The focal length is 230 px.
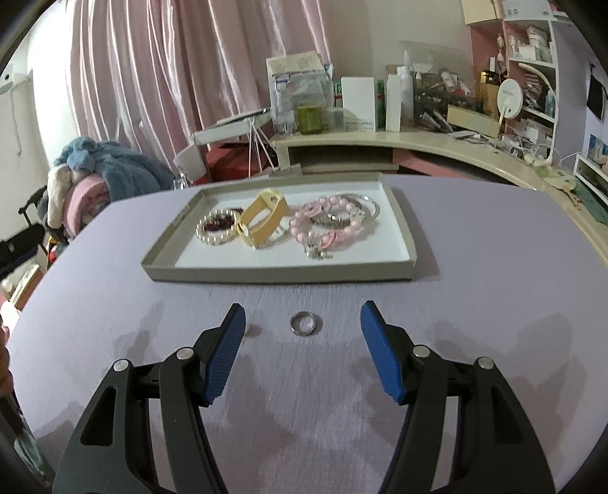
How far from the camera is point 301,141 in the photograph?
0.65 m

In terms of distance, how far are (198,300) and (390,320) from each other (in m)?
0.18

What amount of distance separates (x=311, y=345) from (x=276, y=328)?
1.30 inches

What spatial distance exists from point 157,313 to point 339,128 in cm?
73.6

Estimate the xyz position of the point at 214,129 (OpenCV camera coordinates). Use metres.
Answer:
(-0.275, -0.363, 0.622)

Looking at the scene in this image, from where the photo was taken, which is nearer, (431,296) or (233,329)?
(233,329)

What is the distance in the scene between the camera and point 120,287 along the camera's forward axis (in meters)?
0.25

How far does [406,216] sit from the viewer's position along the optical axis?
0.28 metres

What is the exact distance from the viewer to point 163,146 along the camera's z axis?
1007 mm

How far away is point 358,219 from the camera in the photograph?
262 millimetres

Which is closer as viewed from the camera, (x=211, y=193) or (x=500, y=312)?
(x=500, y=312)

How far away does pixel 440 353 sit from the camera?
5.70 inches

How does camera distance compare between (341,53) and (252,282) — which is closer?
(252,282)

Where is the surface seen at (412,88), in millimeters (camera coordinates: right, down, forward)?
(424, -620, 689)

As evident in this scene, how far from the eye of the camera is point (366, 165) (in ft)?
2.28

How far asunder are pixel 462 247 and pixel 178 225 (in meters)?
0.38

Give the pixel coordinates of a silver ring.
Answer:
(303, 324)

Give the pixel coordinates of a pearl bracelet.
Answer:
(217, 228)

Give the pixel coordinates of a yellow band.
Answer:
(262, 220)

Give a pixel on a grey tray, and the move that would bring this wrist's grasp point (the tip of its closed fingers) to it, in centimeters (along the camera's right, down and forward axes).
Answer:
[281,274], offset (-2.1, -1.1, 8.0)

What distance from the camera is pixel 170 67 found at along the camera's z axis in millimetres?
696

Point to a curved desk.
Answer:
[437,148]

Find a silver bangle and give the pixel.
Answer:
[367,205]
